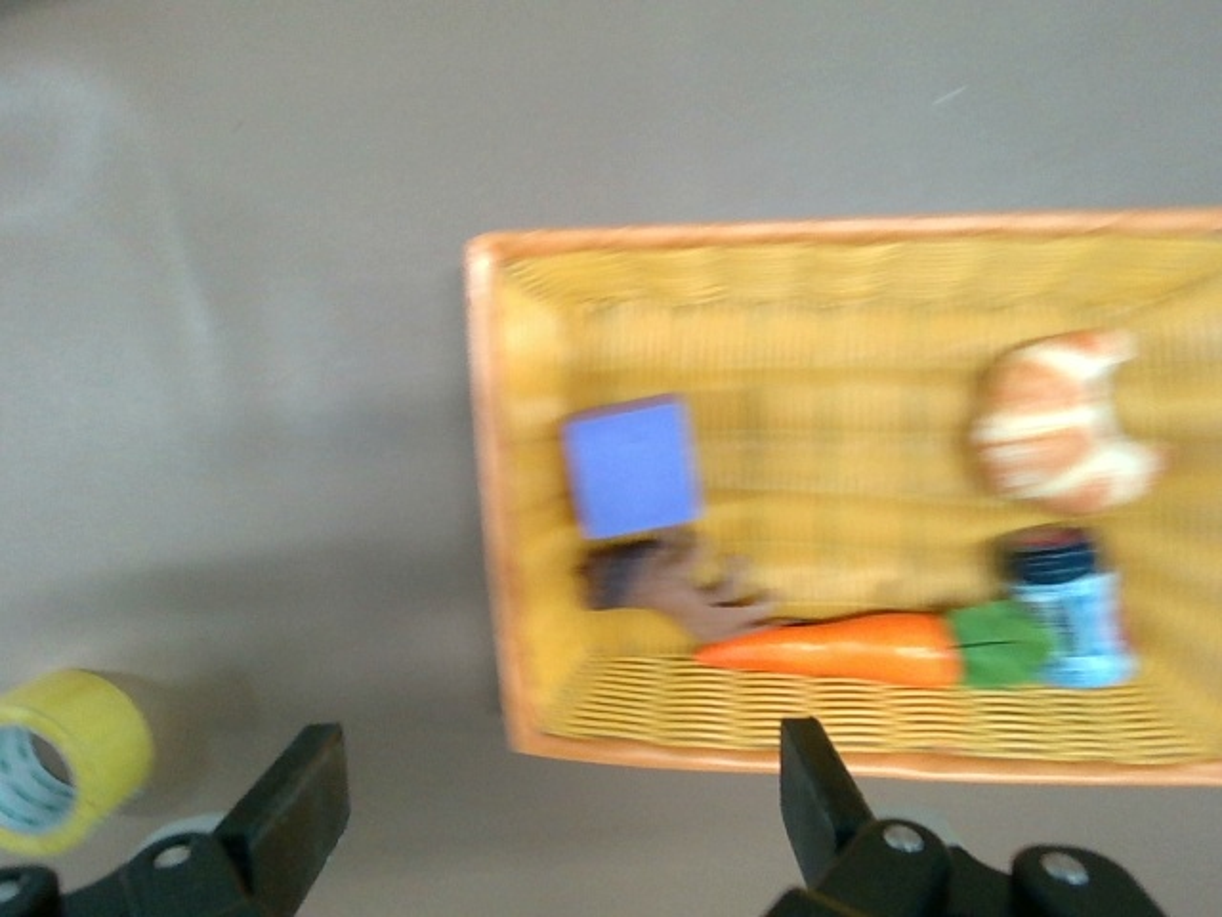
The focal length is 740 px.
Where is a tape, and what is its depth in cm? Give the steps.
Pixel: (69, 715)
Endpoints: (76, 671), (76, 843)
Span in the image = 843 - 671 = 172 px
True span ≈ 11.0 cm
Distance = focal length × true span / span in the image = 740 × 11.0 / 172 = 47.3 cm
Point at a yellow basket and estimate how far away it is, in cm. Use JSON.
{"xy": [825, 348], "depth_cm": 41.6}
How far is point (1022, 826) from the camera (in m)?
0.45
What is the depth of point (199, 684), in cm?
50.4
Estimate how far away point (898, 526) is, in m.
0.43
